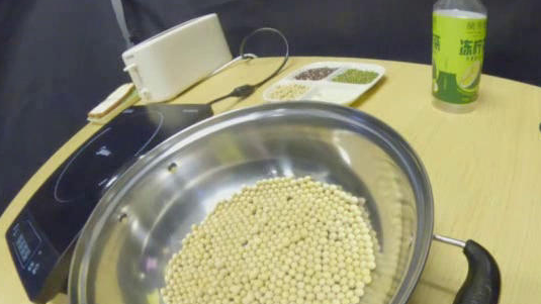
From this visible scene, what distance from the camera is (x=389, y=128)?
0.690 feet

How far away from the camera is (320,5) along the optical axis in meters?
0.666

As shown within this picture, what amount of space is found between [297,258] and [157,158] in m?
0.173

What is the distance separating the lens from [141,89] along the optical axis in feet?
2.193

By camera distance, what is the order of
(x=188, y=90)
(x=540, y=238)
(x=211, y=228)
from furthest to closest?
(x=188, y=90)
(x=211, y=228)
(x=540, y=238)

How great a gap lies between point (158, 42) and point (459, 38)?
1.820ft

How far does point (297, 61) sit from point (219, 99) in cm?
21.0

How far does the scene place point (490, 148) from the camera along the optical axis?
28.6cm

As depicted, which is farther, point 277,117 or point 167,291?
point 277,117

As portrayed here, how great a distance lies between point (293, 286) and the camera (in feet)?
0.665

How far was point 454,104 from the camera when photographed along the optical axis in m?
0.356

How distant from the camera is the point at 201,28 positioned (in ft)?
2.297

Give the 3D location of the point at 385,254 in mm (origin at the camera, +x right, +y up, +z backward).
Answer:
(71, -72, -183)

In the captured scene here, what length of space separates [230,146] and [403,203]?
0.177 meters

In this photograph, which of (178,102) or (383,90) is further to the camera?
(178,102)

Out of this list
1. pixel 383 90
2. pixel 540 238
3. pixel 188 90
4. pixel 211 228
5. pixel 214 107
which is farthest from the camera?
pixel 188 90

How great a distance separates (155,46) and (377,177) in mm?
590

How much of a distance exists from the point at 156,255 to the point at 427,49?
2.036ft

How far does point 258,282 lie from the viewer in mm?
216

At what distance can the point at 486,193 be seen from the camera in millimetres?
236

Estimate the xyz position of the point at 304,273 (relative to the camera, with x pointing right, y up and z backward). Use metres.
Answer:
(0.021, -0.094, -0.208)

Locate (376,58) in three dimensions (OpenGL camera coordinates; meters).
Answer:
(0.211, 0.245, -0.669)

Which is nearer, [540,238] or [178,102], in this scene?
[540,238]
